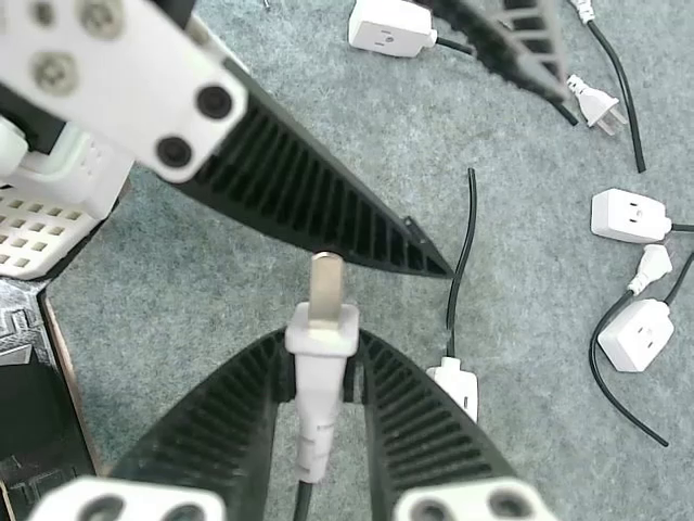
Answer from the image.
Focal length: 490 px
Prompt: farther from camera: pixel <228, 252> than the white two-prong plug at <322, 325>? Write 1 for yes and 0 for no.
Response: 1

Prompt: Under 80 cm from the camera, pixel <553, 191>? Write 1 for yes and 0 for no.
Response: 1

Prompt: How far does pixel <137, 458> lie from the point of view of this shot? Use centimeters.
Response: About 8 cm

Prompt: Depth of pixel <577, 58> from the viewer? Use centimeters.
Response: About 38 cm

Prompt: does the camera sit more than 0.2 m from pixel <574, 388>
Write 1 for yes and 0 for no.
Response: 1

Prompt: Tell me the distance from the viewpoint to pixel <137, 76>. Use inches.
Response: About 3 in

